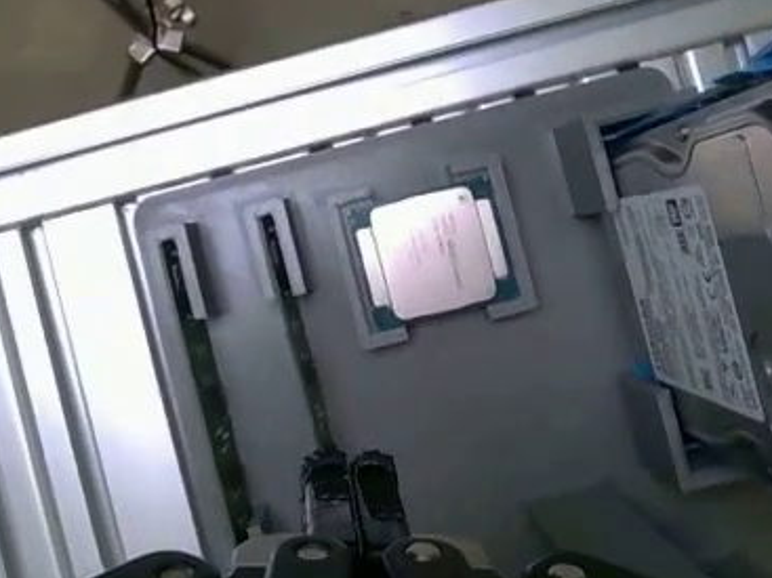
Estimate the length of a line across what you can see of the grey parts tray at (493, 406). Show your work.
Physical span ~ 16.5 cm
Opposite edges: (395, 134), (504, 568)
Apparent span = sqrt((504 - 395)**2 + (568 - 134)**2) = 447 px
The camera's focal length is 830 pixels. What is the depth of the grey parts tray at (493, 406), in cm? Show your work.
Depth = focal length * physical span / apparent span = 830 * 16.5 / 447 = 30.6 cm
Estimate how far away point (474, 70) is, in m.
0.315
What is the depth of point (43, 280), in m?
0.326
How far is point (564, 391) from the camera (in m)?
0.301
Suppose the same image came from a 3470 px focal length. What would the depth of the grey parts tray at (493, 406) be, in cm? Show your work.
Depth = focal length * physical span / apparent span = 3470 * 16.5 / 447 = 128.1 cm
